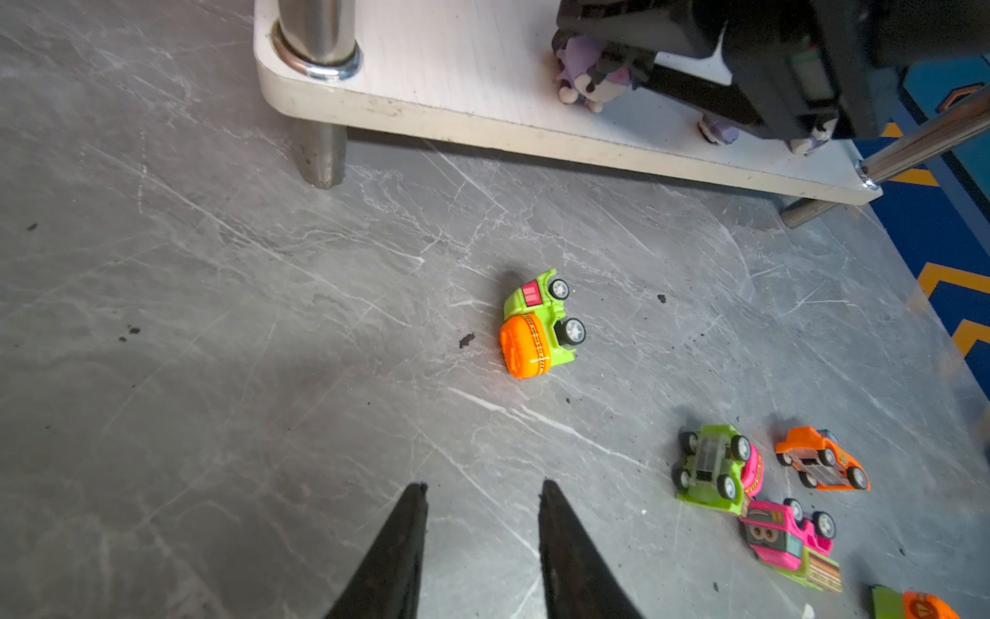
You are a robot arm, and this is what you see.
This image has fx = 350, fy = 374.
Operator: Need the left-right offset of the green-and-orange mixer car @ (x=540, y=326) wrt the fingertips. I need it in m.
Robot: 0.03 meters right
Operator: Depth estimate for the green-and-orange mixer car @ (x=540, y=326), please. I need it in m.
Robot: roughly 0.17 meters
